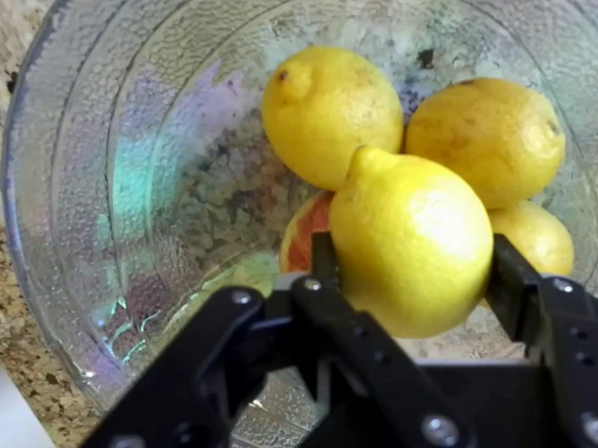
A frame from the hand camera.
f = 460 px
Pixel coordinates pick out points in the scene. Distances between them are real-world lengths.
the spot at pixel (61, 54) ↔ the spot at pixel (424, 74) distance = 0.170 m
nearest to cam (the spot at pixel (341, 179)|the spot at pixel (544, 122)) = the spot at pixel (544, 122)
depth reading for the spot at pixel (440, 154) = 0.187 m
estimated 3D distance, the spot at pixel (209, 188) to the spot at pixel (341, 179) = 0.117 m
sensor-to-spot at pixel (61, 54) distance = 0.181 m
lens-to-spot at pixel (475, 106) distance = 0.177 m
